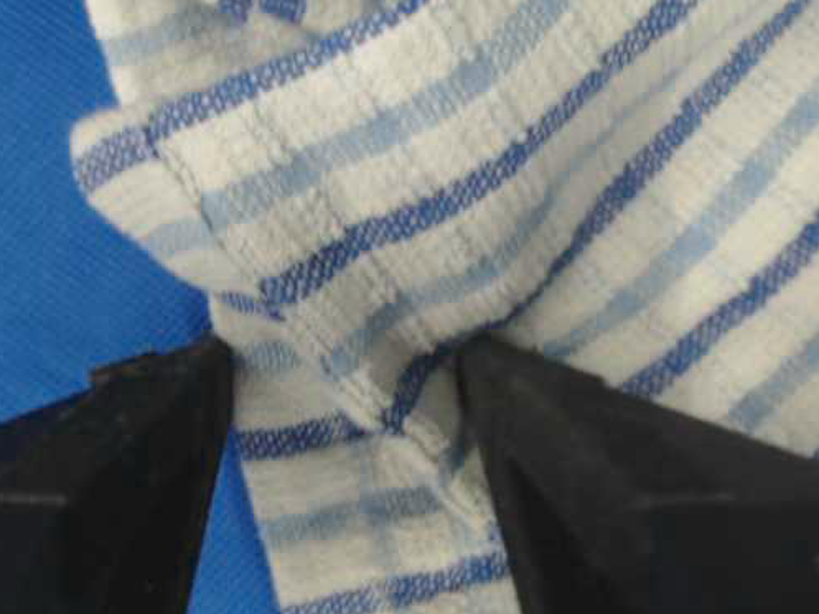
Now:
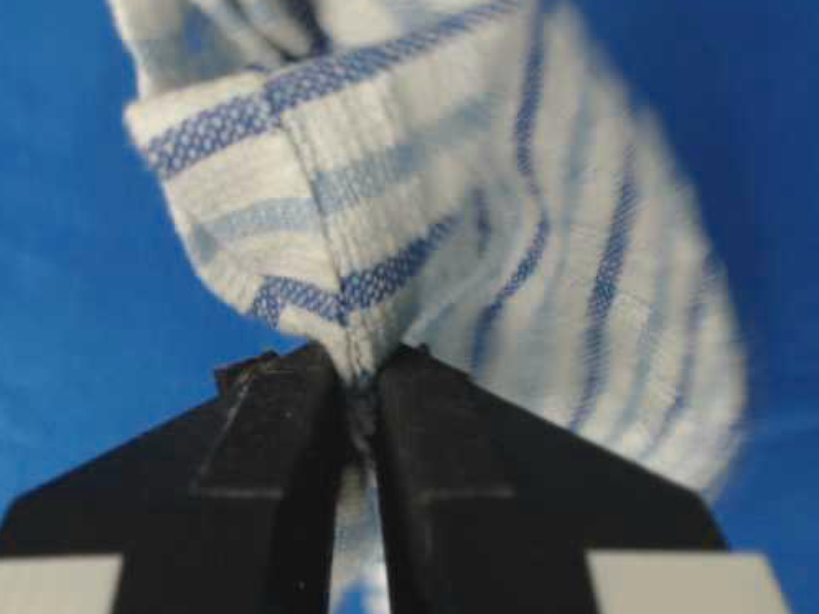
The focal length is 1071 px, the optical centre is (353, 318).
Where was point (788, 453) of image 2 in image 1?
out of view
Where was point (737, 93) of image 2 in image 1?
out of view
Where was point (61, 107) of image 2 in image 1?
out of view
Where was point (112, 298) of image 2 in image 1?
[59, 53]
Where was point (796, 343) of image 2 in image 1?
out of view
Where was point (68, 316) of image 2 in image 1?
out of view
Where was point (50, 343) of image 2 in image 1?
out of view
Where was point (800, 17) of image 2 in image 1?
out of view
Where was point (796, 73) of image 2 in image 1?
out of view
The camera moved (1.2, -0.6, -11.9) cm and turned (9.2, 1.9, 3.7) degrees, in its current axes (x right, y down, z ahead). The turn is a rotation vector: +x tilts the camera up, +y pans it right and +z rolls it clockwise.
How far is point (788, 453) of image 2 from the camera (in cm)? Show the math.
Same point in image 1: out of view, so can't triangulate
Depth ≈ 28.5 cm
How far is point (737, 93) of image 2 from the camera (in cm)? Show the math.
Same point in image 1: out of view, so can't triangulate
Depth ≈ 29.2 cm
